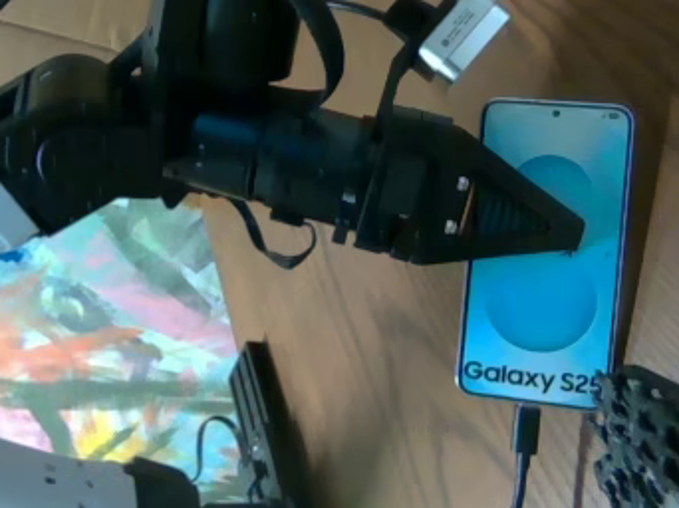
What depth would a depth sensor at the camera report for the phone seen at x=543, y=296? Tell me briefly. 0.298 m or so.
Sideways distance, fingertips to the phone seen at x=543, y=296? Tell me briefly. It's 0.132 m to the right.
